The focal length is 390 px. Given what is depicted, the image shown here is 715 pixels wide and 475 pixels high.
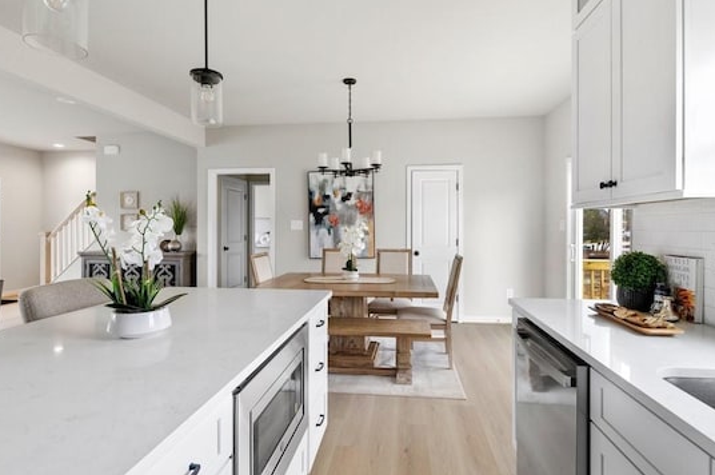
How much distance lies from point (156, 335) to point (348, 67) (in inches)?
111

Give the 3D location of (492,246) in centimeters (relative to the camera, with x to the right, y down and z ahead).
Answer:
(174, 11, 496)

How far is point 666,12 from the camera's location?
123 centimetres

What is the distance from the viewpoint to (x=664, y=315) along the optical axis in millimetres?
1450

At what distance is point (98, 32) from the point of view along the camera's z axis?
2813 millimetres

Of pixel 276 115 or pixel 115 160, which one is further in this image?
pixel 115 160

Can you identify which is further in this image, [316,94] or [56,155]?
[56,155]

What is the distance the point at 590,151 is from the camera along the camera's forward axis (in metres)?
1.78

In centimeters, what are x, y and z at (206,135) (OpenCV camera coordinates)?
(-211, -143, 549)

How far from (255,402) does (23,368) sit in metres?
0.56

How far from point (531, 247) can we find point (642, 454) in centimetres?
427

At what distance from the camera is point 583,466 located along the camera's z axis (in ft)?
3.92

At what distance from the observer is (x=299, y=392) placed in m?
1.62

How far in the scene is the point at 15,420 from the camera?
0.72 meters

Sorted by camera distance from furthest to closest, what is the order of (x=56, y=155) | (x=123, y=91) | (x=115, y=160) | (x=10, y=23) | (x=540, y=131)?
(x=56, y=155) > (x=115, y=160) > (x=540, y=131) > (x=123, y=91) > (x=10, y=23)

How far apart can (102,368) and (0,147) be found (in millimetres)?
7923

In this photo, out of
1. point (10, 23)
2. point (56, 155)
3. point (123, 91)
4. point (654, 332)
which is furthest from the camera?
point (56, 155)

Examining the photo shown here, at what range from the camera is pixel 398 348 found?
124 inches

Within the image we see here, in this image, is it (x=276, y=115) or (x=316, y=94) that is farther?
(x=276, y=115)

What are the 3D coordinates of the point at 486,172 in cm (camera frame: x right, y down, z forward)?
(165, -83, 494)

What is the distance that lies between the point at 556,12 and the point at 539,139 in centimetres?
256

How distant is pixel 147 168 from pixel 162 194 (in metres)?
0.44

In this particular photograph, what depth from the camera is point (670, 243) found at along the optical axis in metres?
1.72
